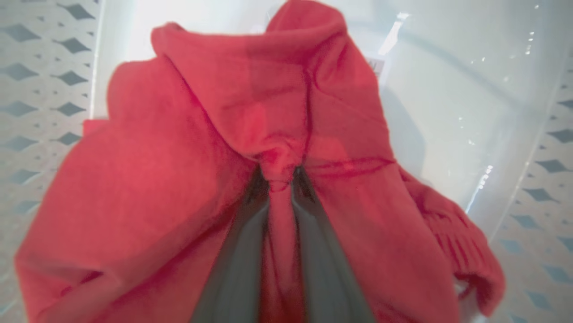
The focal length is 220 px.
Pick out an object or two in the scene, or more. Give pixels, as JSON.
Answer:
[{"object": "red clothing", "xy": [179, 135]}]

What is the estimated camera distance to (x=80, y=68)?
0.318 feet

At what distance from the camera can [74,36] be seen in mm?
90

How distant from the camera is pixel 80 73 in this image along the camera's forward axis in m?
0.10

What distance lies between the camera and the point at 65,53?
89 millimetres

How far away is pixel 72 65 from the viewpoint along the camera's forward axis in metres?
0.09

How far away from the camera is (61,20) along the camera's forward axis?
83 mm

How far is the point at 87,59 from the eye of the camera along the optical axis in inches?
3.89

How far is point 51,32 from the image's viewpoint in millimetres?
82
